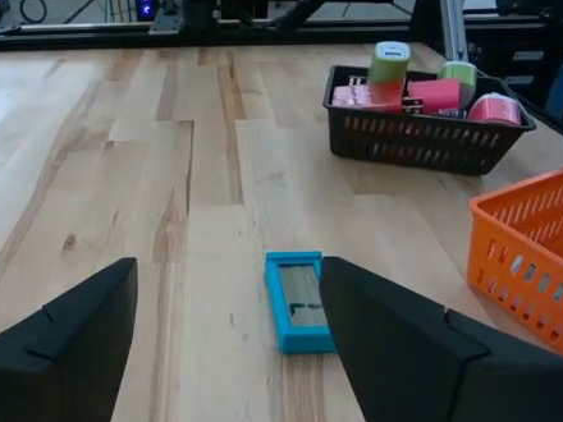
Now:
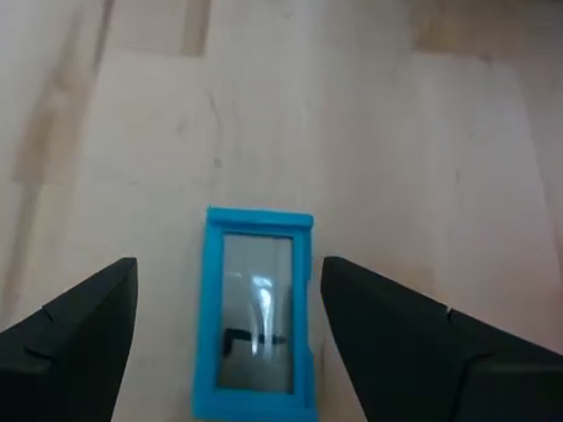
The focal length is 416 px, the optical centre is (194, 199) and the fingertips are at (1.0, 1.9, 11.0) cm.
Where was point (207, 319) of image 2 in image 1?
[279, 296]
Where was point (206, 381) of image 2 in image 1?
[285, 326]
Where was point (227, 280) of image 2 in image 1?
[284, 284]
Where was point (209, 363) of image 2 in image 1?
[284, 318]
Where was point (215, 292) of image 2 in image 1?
[279, 290]
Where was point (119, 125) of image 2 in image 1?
[206, 235]
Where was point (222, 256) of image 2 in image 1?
[279, 275]
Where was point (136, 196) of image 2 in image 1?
[223, 263]
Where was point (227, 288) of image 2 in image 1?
[285, 288]
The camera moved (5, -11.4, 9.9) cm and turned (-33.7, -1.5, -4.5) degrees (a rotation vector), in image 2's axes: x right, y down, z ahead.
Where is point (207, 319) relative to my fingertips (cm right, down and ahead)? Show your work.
Match in image 1: (279, 296)
Lens distortion: small
Without the rotation = (279, 296) rotated by (33.7, 1.5, 4.5) degrees = (296, 50)
Disparity in y = 50 - 319 = -269 px
Pixels from centre = 50 - 199 = -149 px
Depth = (focal length * move down - pixels from centre * move ahead) / disparity = (416 * (-11.4) - (-149) * 9.9) / (-269) = (-4742.4 - (-1475.1)) / (-269) = -3267.3 / (-269) = 12.1 cm
Right of the camera = (x - centre x) * depth / focal length = (207 - 194) * 12.1 / 416 = 0.4 cm
Down from the camera = (y - centre y) * depth / focal length = (319 - 199) * 12.1 / 416 = 3.5 cm
Offset = (right, down, depth) - fingertips = (0.4, 3.5, 12.1) - (1.0, 1.9, 11.0) = (-0.6, 1.6, 1.1) cm
If I closed now, would that point be between the fingertips? no
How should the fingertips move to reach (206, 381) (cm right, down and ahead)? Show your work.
Match in image 1: (285, 326)
Lens distortion: small
Without the rotation = (285, 326) rotated by (33.7, 1.5, 4.5) degrees = (296, 82)
Disparity in y = 82 - 381 = -299 px
Pixels from centre = 82 - 199 = -117 px
Depth = (focal length * move down - pixels from centre * move ahead) / disparity = (416 * (-11.4) - (-117) * 9.9) / (-299) = (-4742.4 - (-1158.3)) / (-299) = -3584.1 / (-299) = 12.0 cm
Right of the camera = (x - centre x) * depth / focal length = (206 - 194) * 12.0 / 416 = 0.3 cm
Down from the camera = (y - centre y) * depth / focal length = (381 - 199) * 12.0 / 416 = 5.2 cm
Offset = (right, down, depth) - fingertips = (0.3, 5.2, 12.0) - (1.0, 1.9, 11.0) = (-0.7, 3.3, 1.0) cm
If I closed now, would that point be between the fingertips? no
